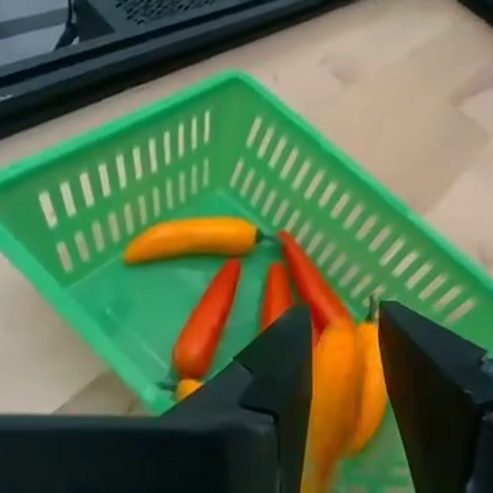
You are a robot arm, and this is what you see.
Along the tool axis, the basket at (244, 206) sits beyond the tool tip by 10.6 centimeters.
Seen from the wrist camera, the basket at (244, 206) is offset from the fingertips by 3.8 centimeters left.
